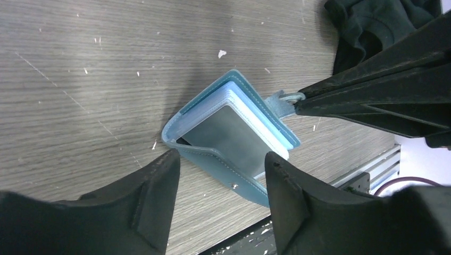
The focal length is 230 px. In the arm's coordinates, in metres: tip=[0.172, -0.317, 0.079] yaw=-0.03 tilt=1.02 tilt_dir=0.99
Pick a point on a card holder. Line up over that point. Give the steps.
Card holder: at (223, 131)
Going straight down, the gripper lands at: (195, 150)
Offset right in the picture ≈ 0.021 m
Offset up in the picture ≈ 0.014 m
Picture right, in the arm's axes = (cos(yaw), sin(yaw)) = (cos(-0.03), sin(-0.03)) = (1.000, -0.030)
Picture up, in the arm's axes = (-sin(yaw), cos(yaw)) = (0.030, 1.000)
Move = offset right × picture right + offset up × picture up = 0.021 × (1.000, -0.030) + 0.014 × (0.030, 1.000) = (0.021, 0.013) m
Target = tip + move = (0.172, -0.317) + (0.021, 0.013) = (0.193, -0.304) m
Distance to move = √(0.021² + 0.013²) = 0.025 m
Lined up to begin with (within 0.02 m)? 0.025 ≥ 0.02, so no
